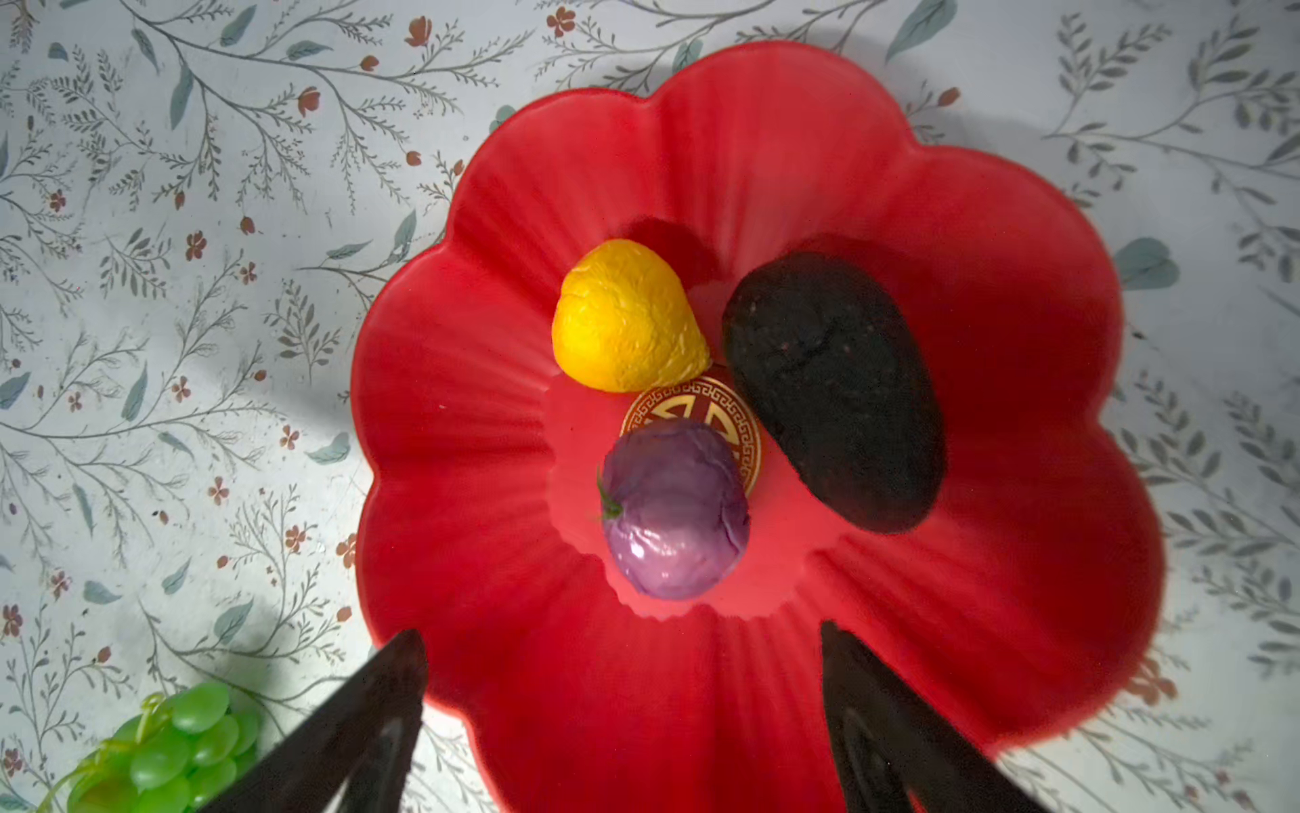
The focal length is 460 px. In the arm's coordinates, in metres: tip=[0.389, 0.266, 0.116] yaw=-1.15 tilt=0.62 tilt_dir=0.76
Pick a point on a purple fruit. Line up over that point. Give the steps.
Purple fruit: at (674, 520)
Going straight down, the gripper lands at: (660, 585)
Gap right in the image ~ 0.005 m
Gap up in the image ~ 0.021 m
Image right, in the arm's axes = (cos(yaw), sin(yaw)) = (cos(-1.15), sin(-1.15)) = (0.408, -0.913)
Image up, in the arm's axes = (-sin(yaw), cos(yaw)) = (0.913, 0.408)
Move = gap right * image right + gap up * image up = 0.005 * (0.408, -0.913) + 0.021 * (0.913, 0.408) = (0.021, 0.004) m
Goal = tip + move = (0.389, 0.266) + (0.021, 0.004) = (0.410, 0.270) m
Length of the move = sqrt(0.021**2 + 0.004**2) = 0.021 m
Lined up already (within 0.02 m)? 0.021 >= 0.02, so no
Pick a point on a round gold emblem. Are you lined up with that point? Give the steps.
Round gold emblem: at (701, 399)
Going straight down, the gripper lands at: (660, 585)
Gap right in the image ~ 0.011 m
Gap up in the image ~ 0.061 m
Image right, in the arm's axes = (cos(yaw), sin(yaw)) = (cos(-1.15), sin(-1.15)) = (0.408, -0.913)
Image up, in the arm's axes = (-sin(yaw), cos(yaw)) = (0.913, 0.408)
Move = gap right * image right + gap up * image up = 0.011 * (0.408, -0.913) + 0.061 * (0.913, 0.408) = (0.060, 0.015) m
Goal = tip + move = (0.389, 0.266) + (0.060, 0.015) = (0.449, 0.281) m
Length of the move = sqrt(0.060**2 + 0.015**2) = 0.062 m
Lined up (within 0.02 m)? 0.062 >= 0.02, so no
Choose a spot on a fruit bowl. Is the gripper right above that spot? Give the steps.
Fruit bowl: at (625, 701)
Going straight down, the gripper lands at: (660, 585)
Gap right in the image ~ -0.019 m
Gap up in the image ~ -0.049 m
Image right, in the arm's axes = (cos(yaw), sin(yaw)) = (cos(-1.15), sin(-1.15)) = (0.408, -0.913)
Image up, in the arm's axes = (-sin(yaw), cos(yaw)) = (0.913, 0.408)
Move = gap right * image right + gap up * image up = -0.019 * (0.408, -0.913) + (-0.049) * (0.913, 0.408) = (-0.052, -0.003) m
Goal = tip + move = (0.389, 0.266) + (-0.052, -0.003) = (0.337, 0.263) m
Length of the move = sqrt((-0.052)**2 + (-0.003)**2) = 0.052 m
Lined up (within 0.02 m)? 0.052 >= 0.02, so no
